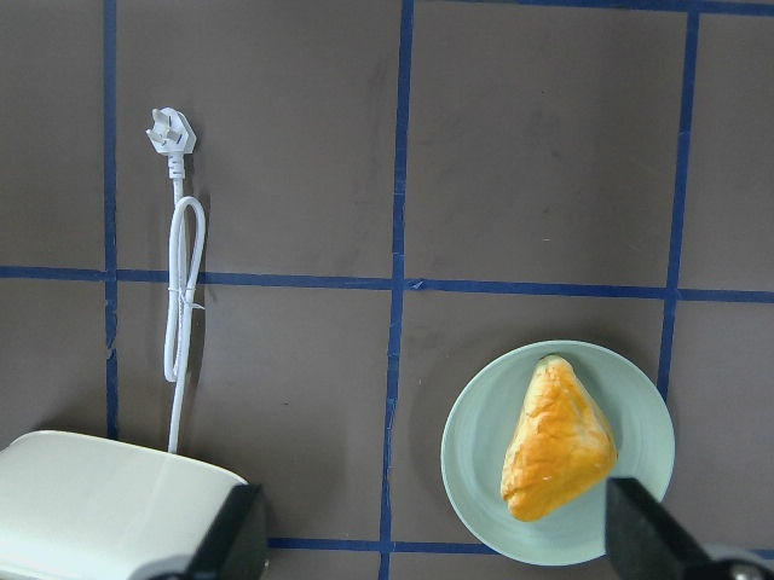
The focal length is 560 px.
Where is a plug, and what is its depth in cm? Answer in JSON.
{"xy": [173, 139], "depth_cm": 45.4}
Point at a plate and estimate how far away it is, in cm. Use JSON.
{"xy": [569, 537], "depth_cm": 49.6}
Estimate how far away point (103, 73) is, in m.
0.460
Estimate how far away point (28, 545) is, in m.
0.356
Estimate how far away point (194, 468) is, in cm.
46.7
